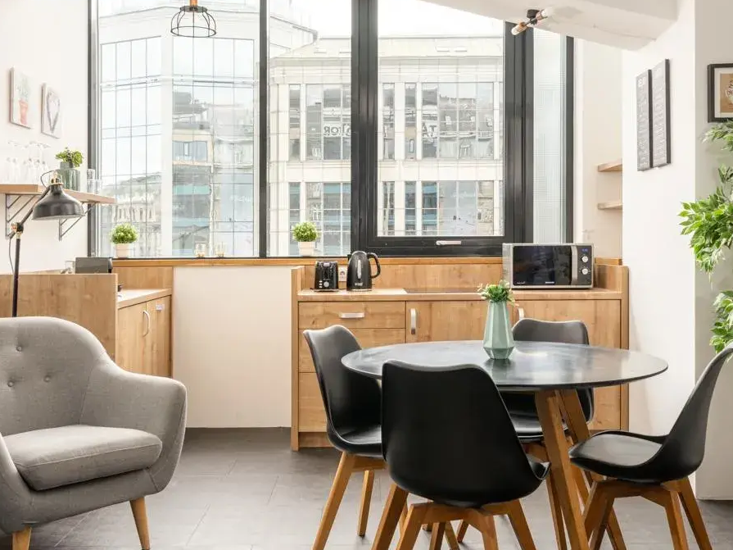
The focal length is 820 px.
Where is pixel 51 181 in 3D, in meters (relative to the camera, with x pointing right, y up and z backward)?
(-1.75, 0.52, -4.46)

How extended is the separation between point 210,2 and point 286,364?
2454 millimetres

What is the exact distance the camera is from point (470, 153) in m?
5.53

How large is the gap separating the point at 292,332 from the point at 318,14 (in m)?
2.20

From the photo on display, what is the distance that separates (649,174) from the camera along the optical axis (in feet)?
14.0

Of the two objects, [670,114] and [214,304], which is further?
[214,304]

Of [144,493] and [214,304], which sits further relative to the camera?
[214,304]

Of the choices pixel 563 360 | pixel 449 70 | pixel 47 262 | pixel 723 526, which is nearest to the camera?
pixel 563 360

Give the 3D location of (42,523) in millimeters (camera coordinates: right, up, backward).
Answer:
(-1074, -822, -2714)

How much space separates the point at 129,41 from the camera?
5.40 m

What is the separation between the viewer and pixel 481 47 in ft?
18.0

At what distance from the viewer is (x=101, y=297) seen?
152 inches

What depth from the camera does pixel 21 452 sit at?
2.74 meters

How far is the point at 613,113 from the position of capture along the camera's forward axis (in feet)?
17.5

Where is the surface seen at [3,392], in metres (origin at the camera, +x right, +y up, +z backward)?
(-1.42, -0.46, -3.17)

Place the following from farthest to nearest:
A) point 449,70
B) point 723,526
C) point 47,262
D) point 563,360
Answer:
point 449,70 > point 47,262 > point 723,526 > point 563,360

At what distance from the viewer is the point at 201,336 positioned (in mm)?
5230

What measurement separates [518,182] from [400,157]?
793 mm

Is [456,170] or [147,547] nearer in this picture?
[147,547]

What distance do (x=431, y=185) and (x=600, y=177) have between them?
108 cm

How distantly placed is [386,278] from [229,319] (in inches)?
40.8

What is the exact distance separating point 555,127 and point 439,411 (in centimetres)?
364

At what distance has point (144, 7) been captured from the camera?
5367mm
